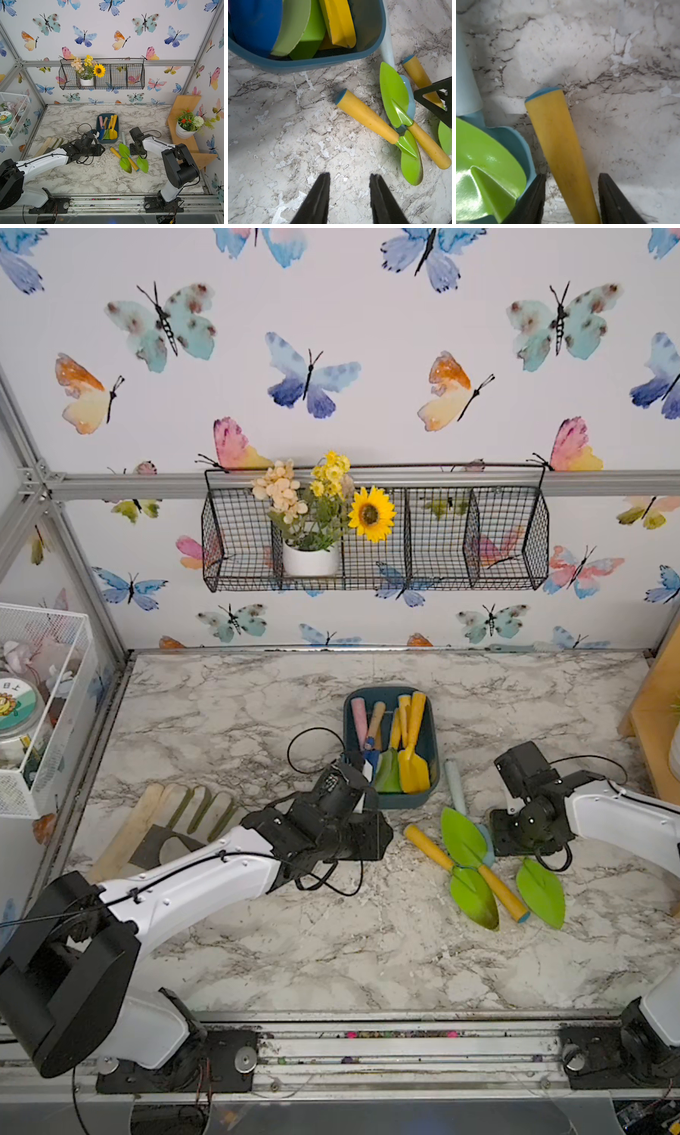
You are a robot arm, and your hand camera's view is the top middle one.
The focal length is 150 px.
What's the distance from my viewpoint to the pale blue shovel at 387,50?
23.9 cm
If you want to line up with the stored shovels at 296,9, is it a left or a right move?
Left
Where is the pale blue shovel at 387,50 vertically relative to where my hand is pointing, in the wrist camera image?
Up 4.4 cm
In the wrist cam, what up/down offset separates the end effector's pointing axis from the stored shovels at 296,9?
Up 9.5 cm
